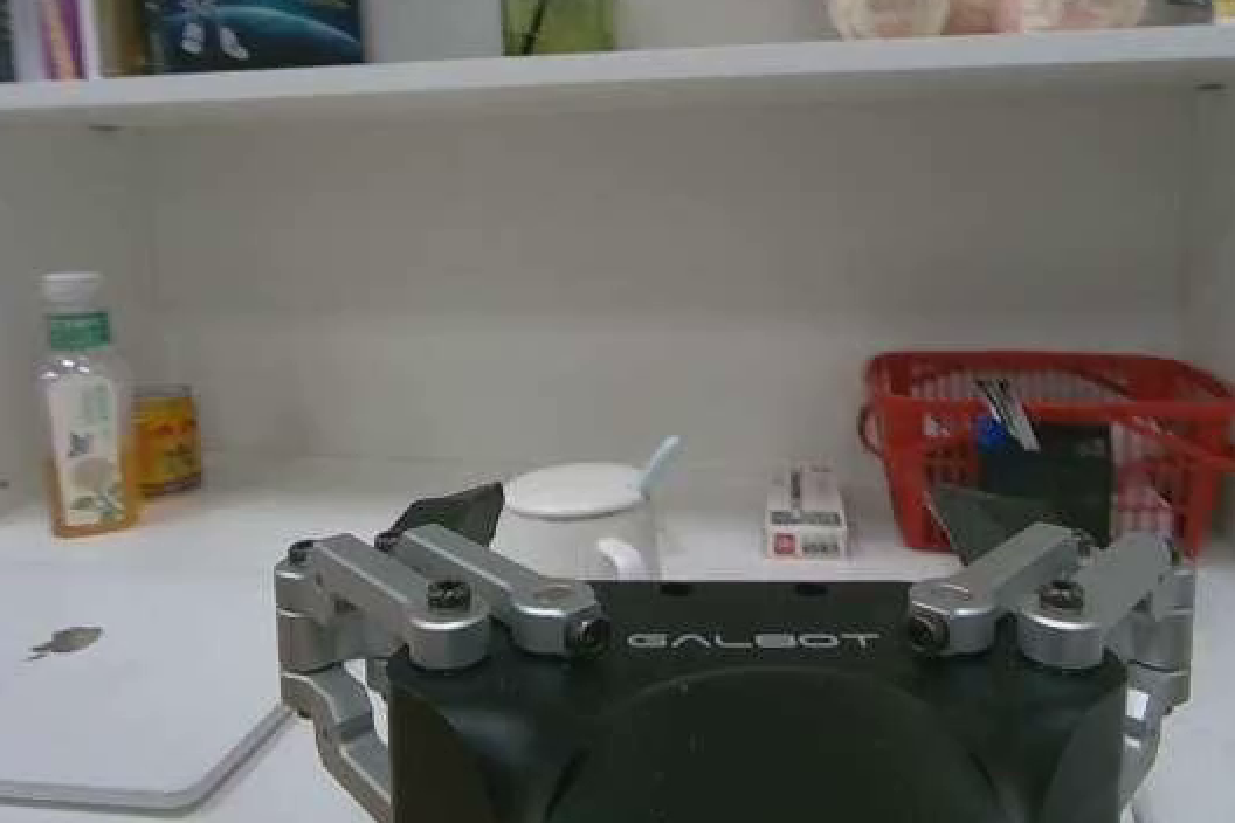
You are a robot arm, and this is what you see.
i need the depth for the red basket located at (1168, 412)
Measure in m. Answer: 0.585
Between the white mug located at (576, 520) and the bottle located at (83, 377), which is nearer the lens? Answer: white mug
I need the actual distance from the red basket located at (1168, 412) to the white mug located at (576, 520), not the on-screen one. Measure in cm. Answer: 38.5
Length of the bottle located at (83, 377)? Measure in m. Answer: 0.202
